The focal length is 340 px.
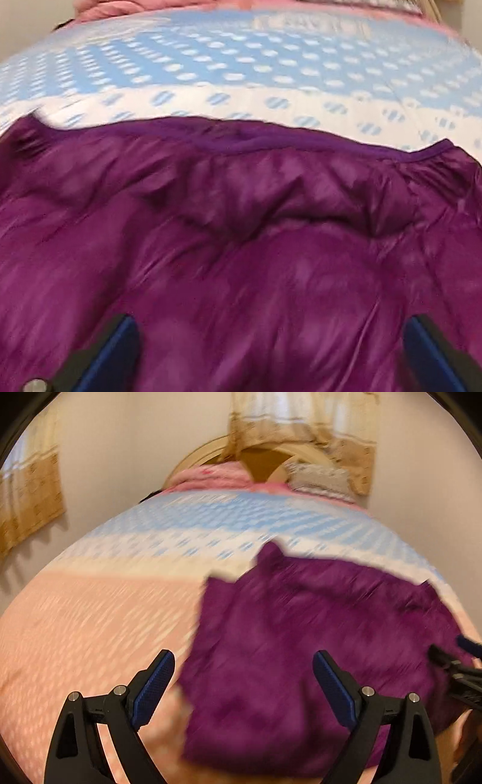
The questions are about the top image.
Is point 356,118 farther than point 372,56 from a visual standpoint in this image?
No

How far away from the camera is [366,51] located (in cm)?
62.1

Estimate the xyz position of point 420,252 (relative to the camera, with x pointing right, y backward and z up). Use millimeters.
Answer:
(102, -175, -31)

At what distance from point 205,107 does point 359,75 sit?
10.30 inches

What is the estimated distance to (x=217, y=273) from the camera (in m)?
0.17

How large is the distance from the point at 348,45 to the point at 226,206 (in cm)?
59.6

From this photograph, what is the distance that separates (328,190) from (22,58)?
1057 mm

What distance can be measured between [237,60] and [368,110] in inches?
10.08

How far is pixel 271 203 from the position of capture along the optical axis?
201 millimetres

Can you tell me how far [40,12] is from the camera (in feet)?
5.47

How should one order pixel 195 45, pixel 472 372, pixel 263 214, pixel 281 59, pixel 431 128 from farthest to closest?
pixel 195 45, pixel 281 59, pixel 431 128, pixel 263 214, pixel 472 372

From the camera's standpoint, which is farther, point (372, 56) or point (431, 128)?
point (372, 56)

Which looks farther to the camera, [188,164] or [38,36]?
[38,36]

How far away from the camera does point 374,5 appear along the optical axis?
114.1cm

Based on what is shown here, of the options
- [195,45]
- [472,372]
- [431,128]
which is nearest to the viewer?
[472,372]

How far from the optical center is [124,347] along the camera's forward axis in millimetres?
98

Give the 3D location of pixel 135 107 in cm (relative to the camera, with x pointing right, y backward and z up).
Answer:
(-13.6, -41.7, 11.4)

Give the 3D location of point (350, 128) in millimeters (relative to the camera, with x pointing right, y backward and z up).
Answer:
(122, -364, 76)

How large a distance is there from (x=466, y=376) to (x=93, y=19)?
57.17 inches

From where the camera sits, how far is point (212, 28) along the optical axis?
772 millimetres

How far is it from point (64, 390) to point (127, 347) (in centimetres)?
3.6

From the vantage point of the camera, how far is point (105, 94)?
461mm

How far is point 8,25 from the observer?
1583mm
